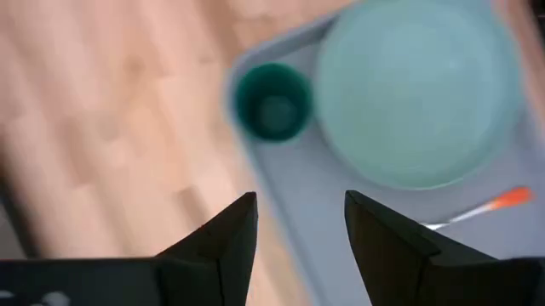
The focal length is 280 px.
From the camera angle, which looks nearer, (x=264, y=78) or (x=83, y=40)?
(x=264, y=78)

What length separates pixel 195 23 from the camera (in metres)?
0.358

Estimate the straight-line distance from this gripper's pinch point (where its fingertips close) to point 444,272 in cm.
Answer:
6.2

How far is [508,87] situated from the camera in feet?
1.107

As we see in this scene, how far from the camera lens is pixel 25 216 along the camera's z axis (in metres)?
0.366

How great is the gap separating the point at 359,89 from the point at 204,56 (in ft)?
0.677

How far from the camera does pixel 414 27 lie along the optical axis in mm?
352

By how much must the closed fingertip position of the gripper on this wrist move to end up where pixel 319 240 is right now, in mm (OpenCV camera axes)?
(49, 94, 258)

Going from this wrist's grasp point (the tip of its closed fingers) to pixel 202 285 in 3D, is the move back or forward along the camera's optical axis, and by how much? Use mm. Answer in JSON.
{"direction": "back", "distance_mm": 60}

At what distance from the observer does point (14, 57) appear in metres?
0.359

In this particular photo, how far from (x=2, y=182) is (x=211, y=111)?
29.3cm

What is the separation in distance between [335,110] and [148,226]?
290mm

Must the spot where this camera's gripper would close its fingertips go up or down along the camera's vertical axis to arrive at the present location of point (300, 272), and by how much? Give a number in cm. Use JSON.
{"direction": "down", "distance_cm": 13.3}

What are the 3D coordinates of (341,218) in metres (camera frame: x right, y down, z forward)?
(0.088, 0.083, 0.367)

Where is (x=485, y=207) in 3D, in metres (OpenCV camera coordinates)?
(0.283, 0.070, 0.367)

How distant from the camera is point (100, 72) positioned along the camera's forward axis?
0.360m

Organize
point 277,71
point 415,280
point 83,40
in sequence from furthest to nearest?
point 83,40 → point 277,71 → point 415,280

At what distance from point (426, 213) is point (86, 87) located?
482mm

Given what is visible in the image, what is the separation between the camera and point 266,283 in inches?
14.63

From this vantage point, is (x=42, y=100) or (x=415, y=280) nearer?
(x=415, y=280)

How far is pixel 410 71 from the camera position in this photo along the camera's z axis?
35.6cm

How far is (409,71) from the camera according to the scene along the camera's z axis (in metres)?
0.356

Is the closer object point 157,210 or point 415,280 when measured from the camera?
point 415,280

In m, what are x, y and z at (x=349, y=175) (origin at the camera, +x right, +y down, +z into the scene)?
(0.098, 0.026, 0.364)

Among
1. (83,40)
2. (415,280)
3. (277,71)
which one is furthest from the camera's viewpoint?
(83,40)

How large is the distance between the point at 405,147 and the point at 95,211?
0.420 metres
